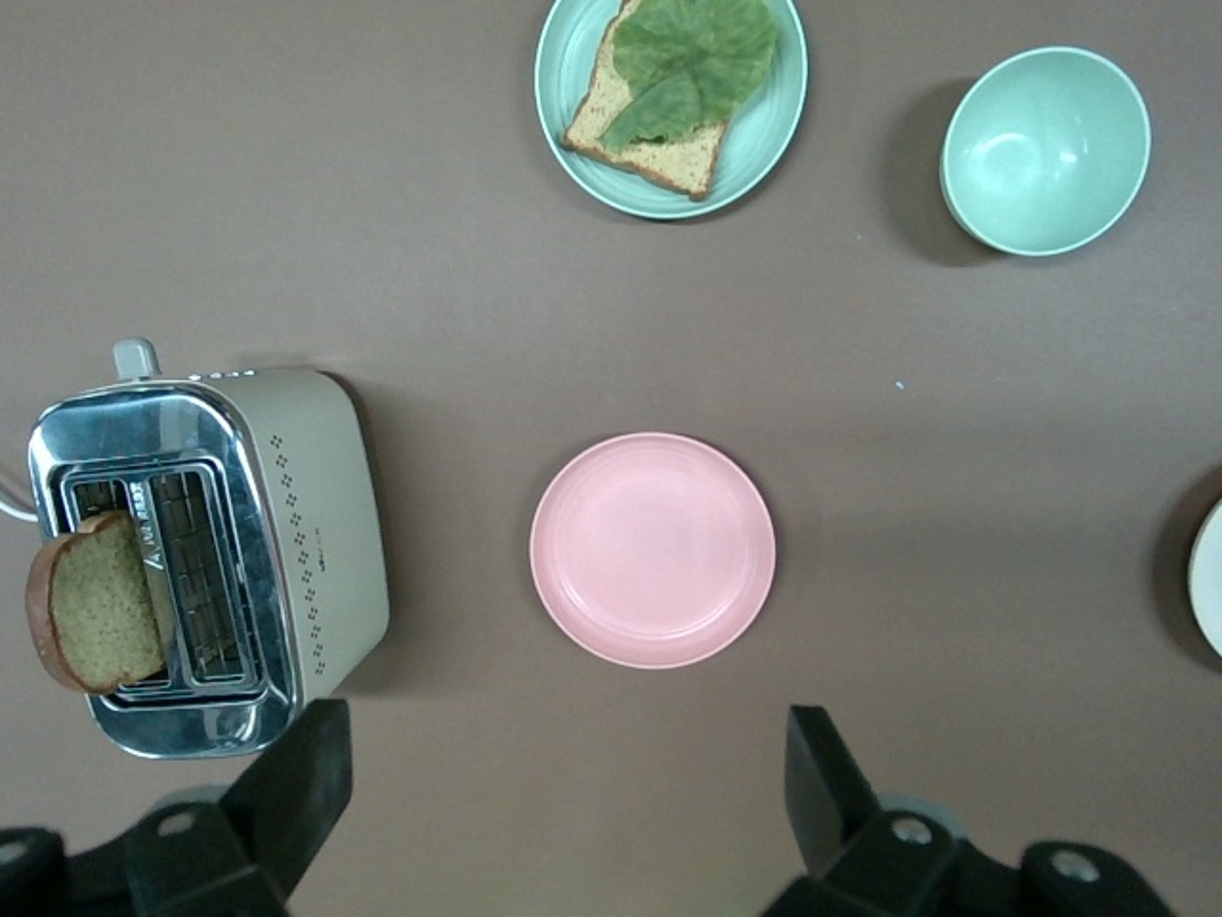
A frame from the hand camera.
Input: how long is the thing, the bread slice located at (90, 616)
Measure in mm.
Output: 102
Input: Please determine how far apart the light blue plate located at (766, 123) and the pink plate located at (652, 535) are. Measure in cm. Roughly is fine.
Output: 33
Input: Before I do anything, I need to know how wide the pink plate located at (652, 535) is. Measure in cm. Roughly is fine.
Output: 20
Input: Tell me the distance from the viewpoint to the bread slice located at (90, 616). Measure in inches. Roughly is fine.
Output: 17
